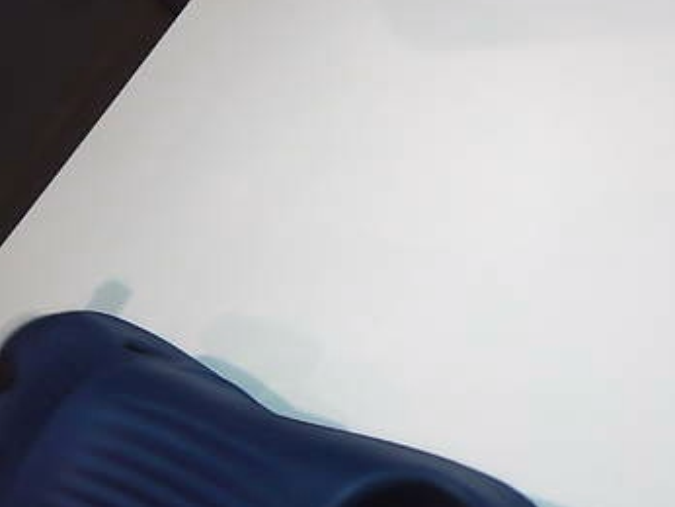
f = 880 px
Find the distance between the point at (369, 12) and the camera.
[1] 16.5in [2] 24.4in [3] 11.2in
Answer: 2
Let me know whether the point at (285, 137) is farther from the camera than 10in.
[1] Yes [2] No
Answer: 1
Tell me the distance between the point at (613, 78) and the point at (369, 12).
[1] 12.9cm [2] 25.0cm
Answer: 2
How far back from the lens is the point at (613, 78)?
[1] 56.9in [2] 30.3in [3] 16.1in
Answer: 3
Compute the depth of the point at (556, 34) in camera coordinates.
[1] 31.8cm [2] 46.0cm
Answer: 2
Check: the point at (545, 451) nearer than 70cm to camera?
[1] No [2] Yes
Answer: 2
